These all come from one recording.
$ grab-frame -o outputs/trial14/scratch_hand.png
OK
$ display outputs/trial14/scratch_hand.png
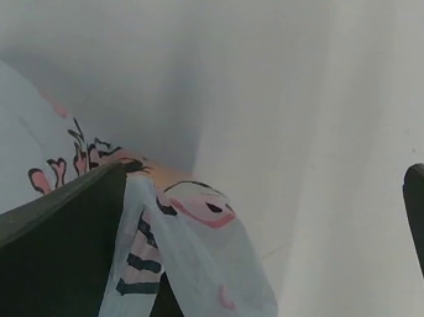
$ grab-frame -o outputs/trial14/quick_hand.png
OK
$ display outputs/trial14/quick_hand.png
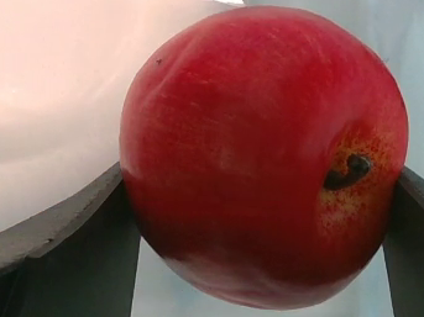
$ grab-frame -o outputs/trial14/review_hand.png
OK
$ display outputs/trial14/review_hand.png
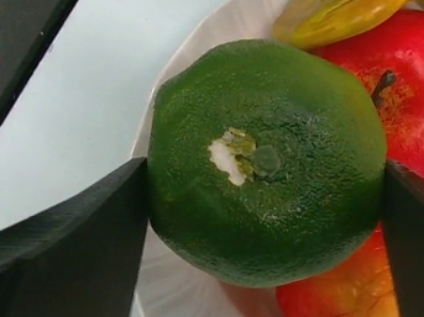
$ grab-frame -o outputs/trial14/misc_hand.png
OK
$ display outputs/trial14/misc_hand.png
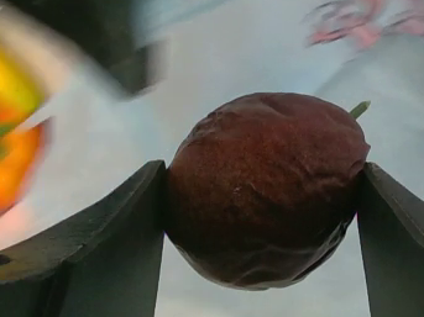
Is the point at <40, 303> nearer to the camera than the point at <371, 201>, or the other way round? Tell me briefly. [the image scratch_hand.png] Closer: the point at <40, 303>
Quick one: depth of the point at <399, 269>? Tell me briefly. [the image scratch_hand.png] About 397 millimeters from the camera.
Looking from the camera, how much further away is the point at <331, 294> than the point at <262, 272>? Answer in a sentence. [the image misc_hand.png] The point at <331, 294> sits 261 millimeters further back.
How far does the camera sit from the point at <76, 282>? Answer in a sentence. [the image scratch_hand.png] Its depth is about 120 millimeters.
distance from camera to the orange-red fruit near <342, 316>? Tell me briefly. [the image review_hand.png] 176 millimeters or so.
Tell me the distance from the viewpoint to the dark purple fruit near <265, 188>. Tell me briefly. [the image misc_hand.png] Around 124 millimeters.
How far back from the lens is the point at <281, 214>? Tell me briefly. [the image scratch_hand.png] About 387 millimeters.
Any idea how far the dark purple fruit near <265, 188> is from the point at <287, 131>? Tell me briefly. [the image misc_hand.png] 17 millimeters or so.
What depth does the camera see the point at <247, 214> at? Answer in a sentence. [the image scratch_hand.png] The depth is 385 millimeters.
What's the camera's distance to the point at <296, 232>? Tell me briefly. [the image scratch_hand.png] Looks like 388 millimeters.
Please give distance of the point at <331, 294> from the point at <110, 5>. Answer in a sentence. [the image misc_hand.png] I get 319 millimeters.
